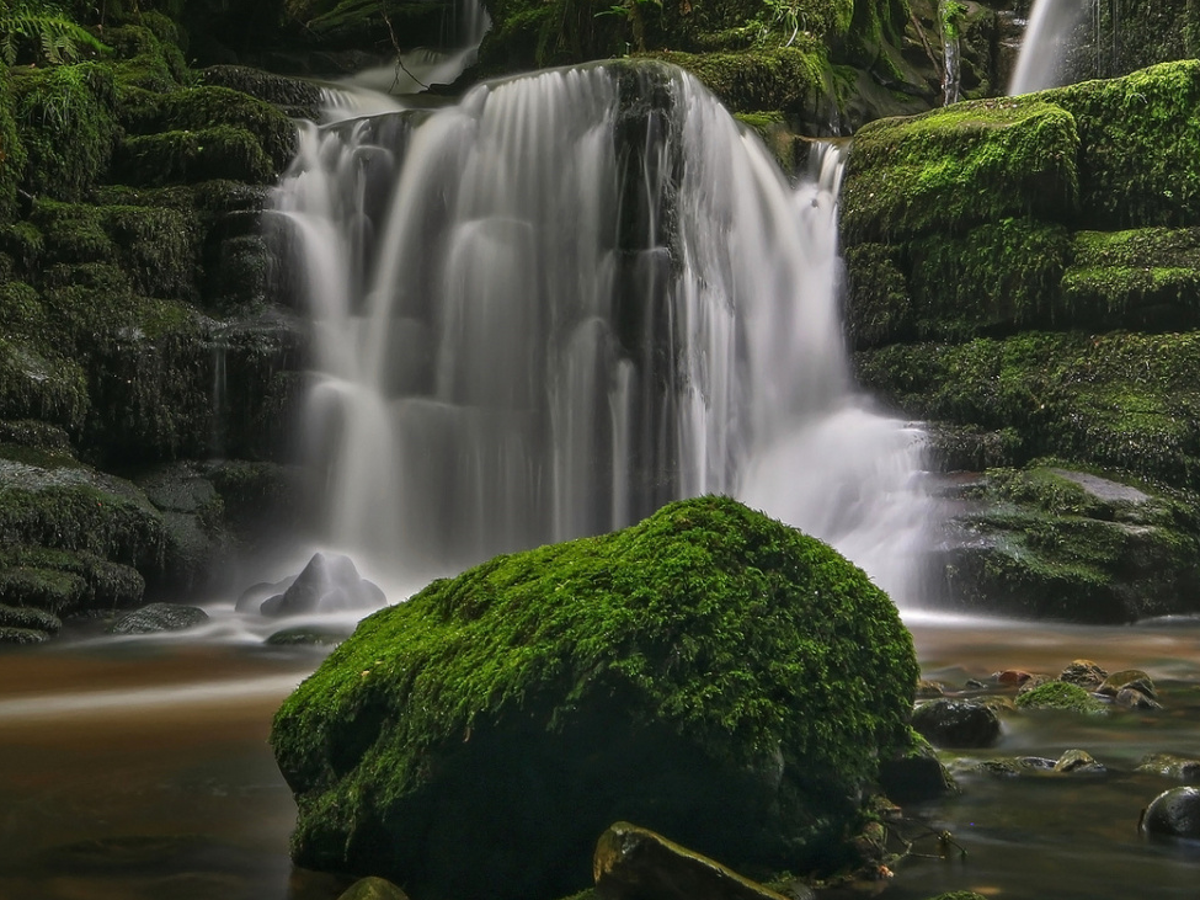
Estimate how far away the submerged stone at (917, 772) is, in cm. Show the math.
Endpoints: (912, 732), (952, 791)
Actual size ~ 18.5 cm
Size in the image = sqrt((952 - 912)**2 + (791 - 732)**2) = 71 px
Focal length ~ 1390 px
Distance = focal length * actual size / size in the image = 1390 * 18.5 / 71 = 362.2 cm
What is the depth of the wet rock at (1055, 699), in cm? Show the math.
Endpoints: (1015, 698), (1106, 705)
Actual size ~ 32.4 cm
Size in the image = sqrt((1106 - 1015)**2 + (705 - 698)**2) = 91 px
Distance = focal length * actual size / size in the image = 1390 * 32.4 / 91 = 494.9 cm
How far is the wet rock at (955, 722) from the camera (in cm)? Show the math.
Endpoints: (911, 722), (1000, 722)
Actual size ~ 27.8 cm
Size in the image = 1000 - 911 = 89 px
Distance = focal length * actual size / size in the image = 1390 * 27.8 / 89 = 434.2 cm
